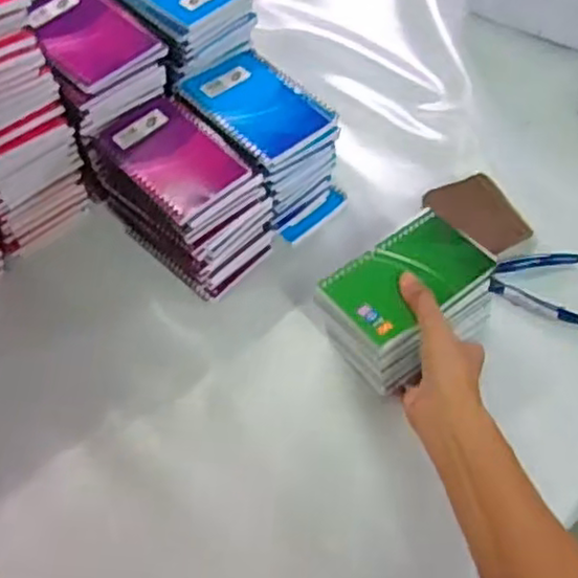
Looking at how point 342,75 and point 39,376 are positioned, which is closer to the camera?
point 39,376

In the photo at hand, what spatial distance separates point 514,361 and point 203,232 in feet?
1.01

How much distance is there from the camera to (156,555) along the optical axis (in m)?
0.62

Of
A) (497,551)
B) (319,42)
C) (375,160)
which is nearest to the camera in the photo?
(497,551)

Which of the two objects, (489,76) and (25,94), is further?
(489,76)

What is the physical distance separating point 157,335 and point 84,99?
22.6 cm

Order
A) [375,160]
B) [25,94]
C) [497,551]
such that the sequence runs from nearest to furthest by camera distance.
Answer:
[497,551] < [25,94] < [375,160]

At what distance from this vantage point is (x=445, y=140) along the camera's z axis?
80.8 cm

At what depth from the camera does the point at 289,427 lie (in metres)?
0.66

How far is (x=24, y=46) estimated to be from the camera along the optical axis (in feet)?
1.89

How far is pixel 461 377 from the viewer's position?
51.8 centimetres

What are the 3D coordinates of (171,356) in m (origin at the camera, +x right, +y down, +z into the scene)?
(-0.110, 0.062, 0.688)

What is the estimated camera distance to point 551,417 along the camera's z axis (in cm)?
63.4

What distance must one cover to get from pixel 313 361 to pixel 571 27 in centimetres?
52.0

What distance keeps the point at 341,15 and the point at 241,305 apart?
0.46 meters

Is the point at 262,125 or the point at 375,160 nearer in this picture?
the point at 262,125

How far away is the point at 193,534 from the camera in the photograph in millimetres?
629

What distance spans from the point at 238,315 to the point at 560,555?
0.38 metres

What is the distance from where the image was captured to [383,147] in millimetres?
844

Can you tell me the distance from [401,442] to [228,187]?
0.883ft

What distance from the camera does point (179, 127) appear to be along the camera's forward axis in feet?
2.20

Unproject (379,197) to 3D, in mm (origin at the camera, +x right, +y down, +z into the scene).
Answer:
(101, -103, 797)

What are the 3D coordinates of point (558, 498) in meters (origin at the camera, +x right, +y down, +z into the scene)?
(0.220, 0.171, 0.594)
